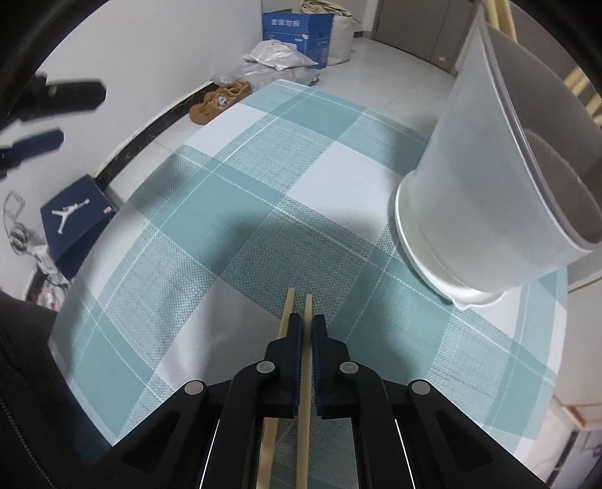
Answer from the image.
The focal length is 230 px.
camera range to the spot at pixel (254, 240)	138 mm
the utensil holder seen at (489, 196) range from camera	70 mm
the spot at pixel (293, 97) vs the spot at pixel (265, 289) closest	The spot at pixel (265, 289)
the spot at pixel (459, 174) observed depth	84 mm
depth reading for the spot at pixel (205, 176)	153 mm
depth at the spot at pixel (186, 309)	120 mm
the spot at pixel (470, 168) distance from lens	76 mm
